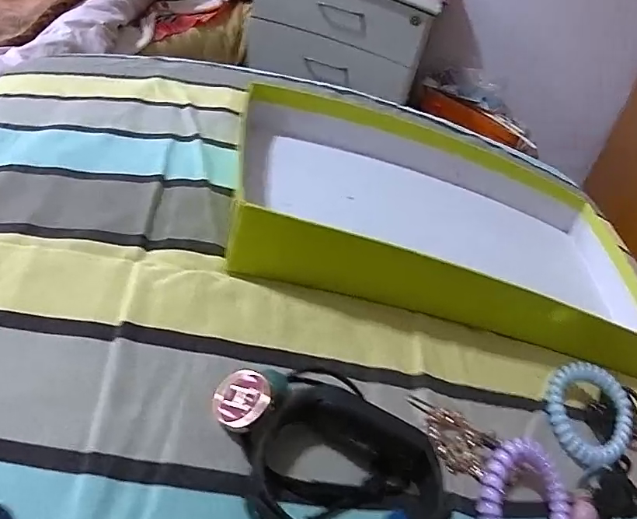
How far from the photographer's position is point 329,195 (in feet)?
0.872

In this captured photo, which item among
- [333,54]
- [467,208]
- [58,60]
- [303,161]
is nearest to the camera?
[303,161]

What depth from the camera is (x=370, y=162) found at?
0.318 meters

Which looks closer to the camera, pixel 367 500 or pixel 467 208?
pixel 367 500

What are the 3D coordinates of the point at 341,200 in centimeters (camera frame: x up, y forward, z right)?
(3.3, 26.6, 1.3)

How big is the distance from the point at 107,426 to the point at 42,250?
8.9 centimetres

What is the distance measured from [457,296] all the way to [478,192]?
0.163m

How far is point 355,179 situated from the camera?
0.291m

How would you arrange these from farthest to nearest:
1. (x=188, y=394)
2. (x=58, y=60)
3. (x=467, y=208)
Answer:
(x=58, y=60)
(x=467, y=208)
(x=188, y=394)

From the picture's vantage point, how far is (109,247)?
188mm

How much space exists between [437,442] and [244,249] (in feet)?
0.345

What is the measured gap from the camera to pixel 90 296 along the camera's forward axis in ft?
0.542

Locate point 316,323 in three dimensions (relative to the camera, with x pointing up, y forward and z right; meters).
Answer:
(-0.025, 0.192, -0.001)

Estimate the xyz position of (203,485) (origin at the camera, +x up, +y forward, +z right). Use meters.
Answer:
(-0.066, 0.126, -0.032)

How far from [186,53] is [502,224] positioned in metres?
0.775

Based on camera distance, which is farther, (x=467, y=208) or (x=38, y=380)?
(x=467, y=208)

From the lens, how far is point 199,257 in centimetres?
19.8

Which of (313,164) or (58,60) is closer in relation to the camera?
(313,164)

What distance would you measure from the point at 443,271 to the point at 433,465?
83mm

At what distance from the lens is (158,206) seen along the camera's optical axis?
21.8 cm

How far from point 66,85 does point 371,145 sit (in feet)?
0.730

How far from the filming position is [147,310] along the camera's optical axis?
0.169m

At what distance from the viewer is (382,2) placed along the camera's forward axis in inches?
36.21
